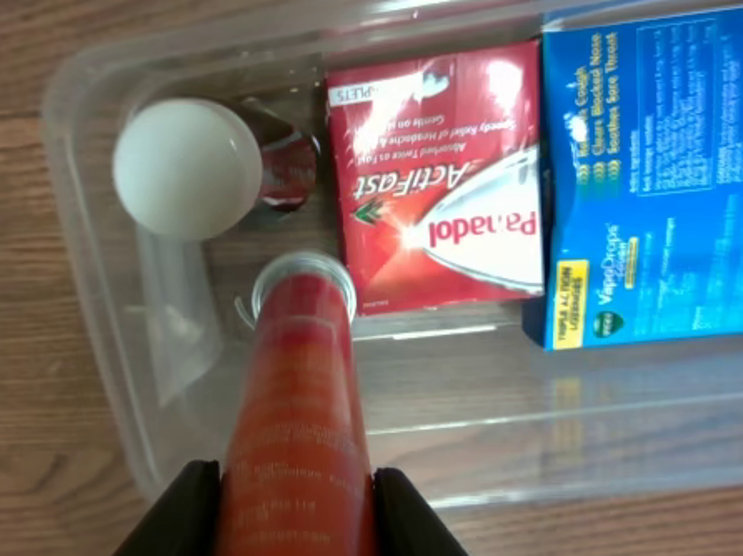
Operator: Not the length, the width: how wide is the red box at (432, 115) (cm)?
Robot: Approx. 6.8 cm.
